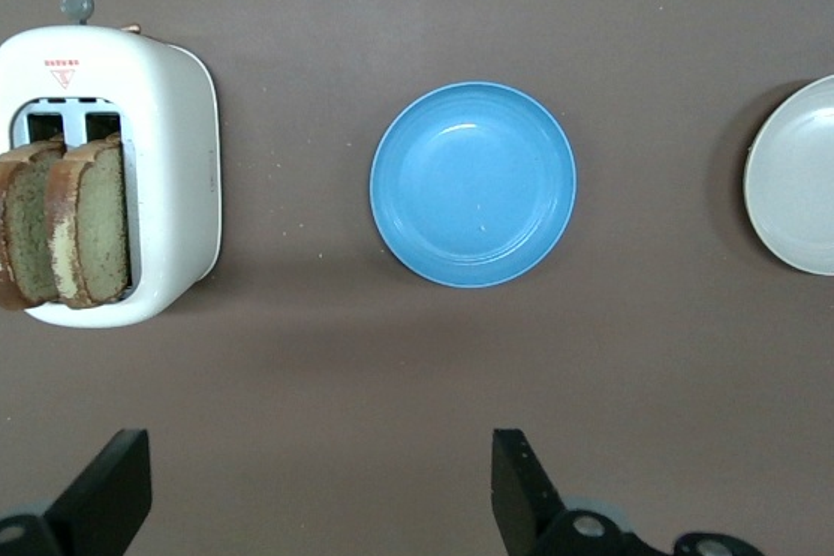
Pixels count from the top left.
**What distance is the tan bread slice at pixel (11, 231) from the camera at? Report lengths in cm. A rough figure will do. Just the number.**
36

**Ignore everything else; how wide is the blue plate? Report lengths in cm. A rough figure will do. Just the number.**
20

